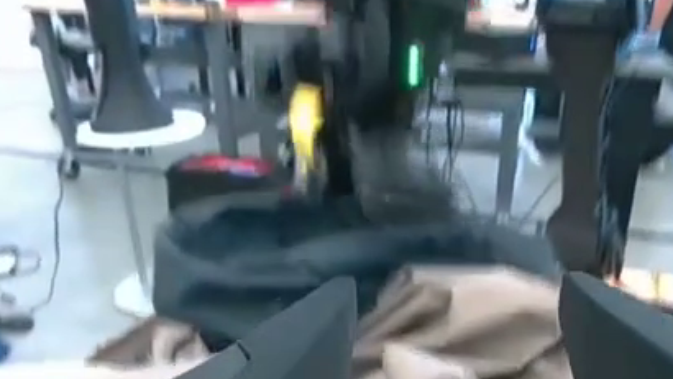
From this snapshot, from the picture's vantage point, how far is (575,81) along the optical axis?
491 millimetres

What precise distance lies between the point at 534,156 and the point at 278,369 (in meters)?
3.348

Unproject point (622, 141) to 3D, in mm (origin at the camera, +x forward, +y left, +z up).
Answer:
(953, -548, 93)

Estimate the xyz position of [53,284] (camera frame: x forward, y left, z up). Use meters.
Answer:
(2.198, 1.071, -0.368)

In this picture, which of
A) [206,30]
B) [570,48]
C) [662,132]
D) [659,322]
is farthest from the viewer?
[206,30]

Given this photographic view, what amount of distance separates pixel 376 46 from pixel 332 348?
22.5cm

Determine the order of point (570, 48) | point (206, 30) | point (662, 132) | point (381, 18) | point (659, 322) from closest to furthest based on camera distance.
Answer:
point (659, 322) → point (381, 18) → point (570, 48) → point (662, 132) → point (206, 30)

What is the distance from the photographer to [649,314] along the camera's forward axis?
76 millimetres

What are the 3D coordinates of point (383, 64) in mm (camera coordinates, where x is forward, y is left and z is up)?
(290, -26, 67)

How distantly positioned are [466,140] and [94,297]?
167.6 centimetres

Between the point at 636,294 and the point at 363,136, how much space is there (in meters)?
0.606

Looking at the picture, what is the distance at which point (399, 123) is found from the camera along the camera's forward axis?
1.005ft

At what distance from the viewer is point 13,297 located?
2.100m

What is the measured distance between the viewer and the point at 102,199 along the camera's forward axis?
298.1 centimetres

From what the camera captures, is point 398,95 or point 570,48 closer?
point 398,95

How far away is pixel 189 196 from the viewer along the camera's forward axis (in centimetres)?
234.2

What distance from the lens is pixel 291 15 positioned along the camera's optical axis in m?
2.473

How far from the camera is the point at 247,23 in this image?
8.497 feet

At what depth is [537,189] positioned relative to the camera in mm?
2768

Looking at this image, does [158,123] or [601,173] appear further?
[158,123]

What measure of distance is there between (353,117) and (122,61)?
5.414 ft

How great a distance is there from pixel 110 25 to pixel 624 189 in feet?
4.995

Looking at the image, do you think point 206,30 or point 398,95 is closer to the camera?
point 398,95
